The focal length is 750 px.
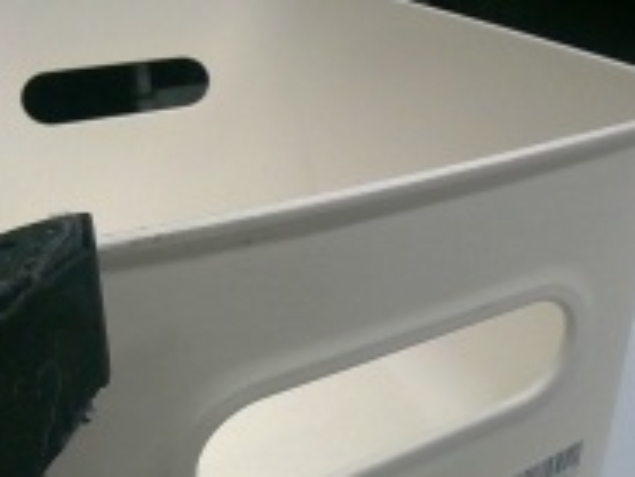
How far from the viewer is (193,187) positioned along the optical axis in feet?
1.26

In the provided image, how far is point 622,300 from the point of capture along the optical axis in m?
0.17

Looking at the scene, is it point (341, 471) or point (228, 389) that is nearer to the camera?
point (228, 389)

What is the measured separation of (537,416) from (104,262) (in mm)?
111

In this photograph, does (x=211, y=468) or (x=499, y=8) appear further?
(x=499, y=8)

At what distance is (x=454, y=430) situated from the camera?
6.36 inches

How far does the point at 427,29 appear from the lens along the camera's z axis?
0.27m

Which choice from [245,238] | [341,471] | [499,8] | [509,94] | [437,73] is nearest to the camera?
[245,238]

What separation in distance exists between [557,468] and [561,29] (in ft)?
5.21

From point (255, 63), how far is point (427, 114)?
0.400ft

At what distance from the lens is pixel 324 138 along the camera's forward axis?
0.37 m

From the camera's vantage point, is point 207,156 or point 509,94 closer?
point 509,94

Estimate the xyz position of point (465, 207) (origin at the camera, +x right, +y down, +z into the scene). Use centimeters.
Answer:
(2.7, -0.6, 13.2)

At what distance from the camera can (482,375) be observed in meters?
0.28

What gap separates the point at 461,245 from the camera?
136 mm

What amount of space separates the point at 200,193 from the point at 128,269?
0.28 m

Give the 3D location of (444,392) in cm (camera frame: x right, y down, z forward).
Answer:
(5.1, 6.0, 29.3)

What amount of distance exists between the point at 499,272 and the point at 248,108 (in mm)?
256

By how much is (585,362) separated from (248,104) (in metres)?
0.25

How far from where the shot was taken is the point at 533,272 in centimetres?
15.0

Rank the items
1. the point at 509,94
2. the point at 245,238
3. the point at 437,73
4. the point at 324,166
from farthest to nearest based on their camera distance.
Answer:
the point at 324,166 > the point at 437,73 > the point at 509,94 > the point at 245,238

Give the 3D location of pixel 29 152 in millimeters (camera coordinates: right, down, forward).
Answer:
(-127, -39, 347)

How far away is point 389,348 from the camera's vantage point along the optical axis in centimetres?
14.1
